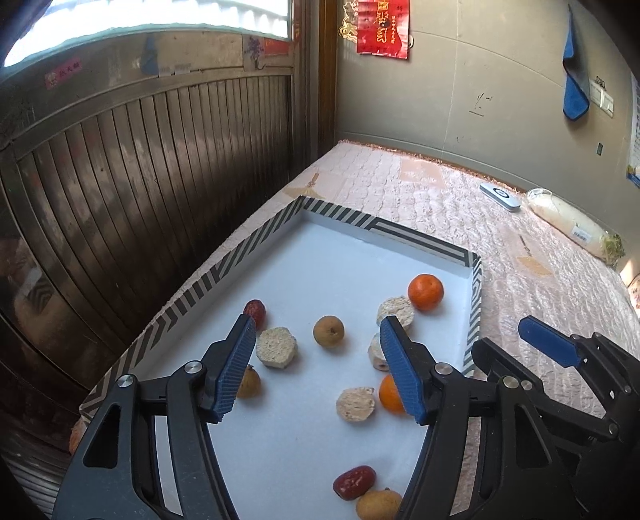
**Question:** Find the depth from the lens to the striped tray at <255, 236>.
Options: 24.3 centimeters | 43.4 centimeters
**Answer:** 24.3 centimeters

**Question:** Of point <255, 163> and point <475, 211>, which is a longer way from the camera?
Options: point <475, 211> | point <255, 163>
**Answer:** point <255, 163>

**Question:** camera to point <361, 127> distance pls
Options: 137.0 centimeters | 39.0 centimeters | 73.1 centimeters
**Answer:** 73.1 centimeters

